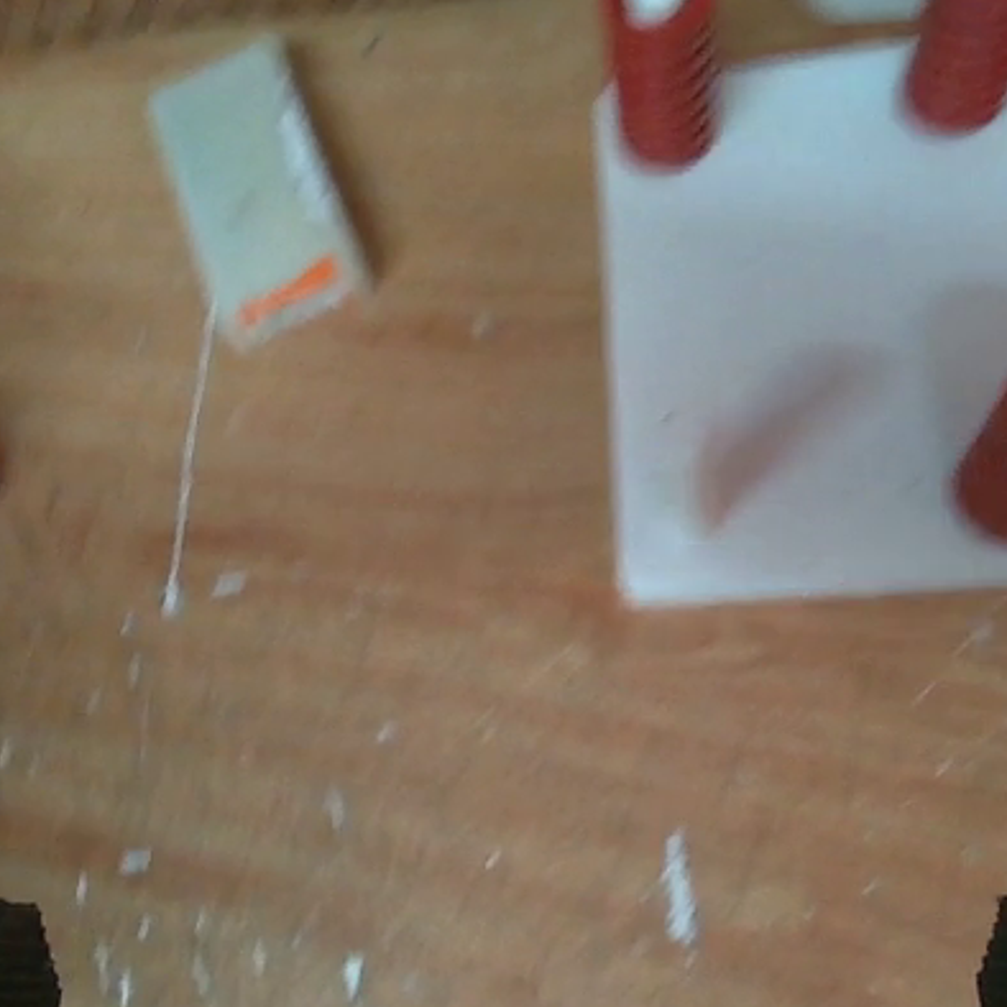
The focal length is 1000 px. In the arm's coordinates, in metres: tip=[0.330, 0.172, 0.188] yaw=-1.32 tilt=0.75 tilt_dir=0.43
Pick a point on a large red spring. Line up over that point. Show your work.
Large red spring: pixel (665, 70)
Going straight down, the gripper lands at: (633, 898)
Offset right in the picture ≈ 0.019 m
Offset up in the picture ≈ 0.205 m
Picture right, in the arm's axes = (cos(yaw), sin(yaw)) = (cos(-1.32), sin(-1.32)) = (0.248, -0.969)
Picture up, in the arm's axes = (-sin(yaw), cos(yaw)) = (0.969, 0.248)
Move = offset right × picture right + offset up × picture up = 0.019 × (0.248, -0.969) + 0.205 × (0.969, 0.248) = (0.203, 0.032) m
Target = tip + move = (0.330, 0.172) + (0.203, 0.032) = (0.533, 0.204) m
Length of the move = √(0.203² + 0.032²) = 0.206 m
Lined up before moving (within 0.02 m)? 0.206 ≥ 0.02, so no
